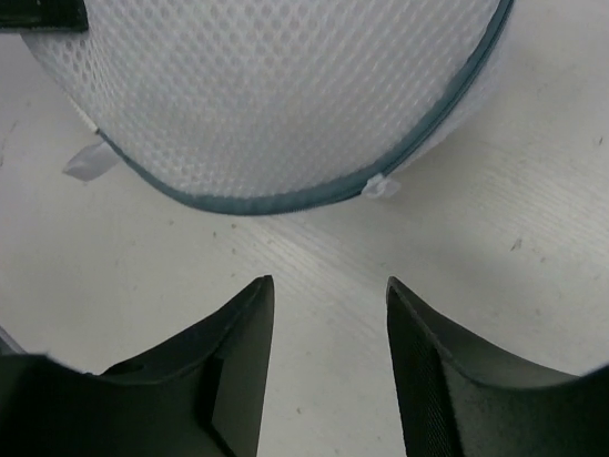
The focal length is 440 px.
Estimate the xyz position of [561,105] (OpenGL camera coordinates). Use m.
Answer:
(0.132, 0.063, -0.214)

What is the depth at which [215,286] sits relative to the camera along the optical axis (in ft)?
0.965

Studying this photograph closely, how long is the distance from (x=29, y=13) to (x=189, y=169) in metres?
0.067

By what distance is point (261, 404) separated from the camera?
12.8 centimetres

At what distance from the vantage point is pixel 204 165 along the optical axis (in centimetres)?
15.6

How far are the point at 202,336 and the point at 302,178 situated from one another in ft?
0.237

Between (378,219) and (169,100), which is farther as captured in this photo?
(378,219)

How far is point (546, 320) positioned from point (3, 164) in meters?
0.423

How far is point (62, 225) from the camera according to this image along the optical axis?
351 millimetres

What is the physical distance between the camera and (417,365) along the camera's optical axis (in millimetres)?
94

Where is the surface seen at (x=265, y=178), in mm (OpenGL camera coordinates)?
(-13, 18, -153)

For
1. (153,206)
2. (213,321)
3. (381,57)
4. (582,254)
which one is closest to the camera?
(213,321)

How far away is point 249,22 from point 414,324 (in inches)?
3.61

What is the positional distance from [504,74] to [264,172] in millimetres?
154

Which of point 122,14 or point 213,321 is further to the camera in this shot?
point 122,14

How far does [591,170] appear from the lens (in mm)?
208

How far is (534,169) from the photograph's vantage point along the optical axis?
219 millimetres

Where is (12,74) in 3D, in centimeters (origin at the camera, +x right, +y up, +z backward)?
(-24.4, 12.9, -37.6)

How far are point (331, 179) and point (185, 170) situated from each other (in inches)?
2.07

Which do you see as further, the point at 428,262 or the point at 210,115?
the point at 428,262

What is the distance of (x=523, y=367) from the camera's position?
0.072 meters

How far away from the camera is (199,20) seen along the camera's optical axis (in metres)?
0.124

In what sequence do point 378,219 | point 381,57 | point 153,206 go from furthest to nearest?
point 153,206 > point 378,219 > point 381,57
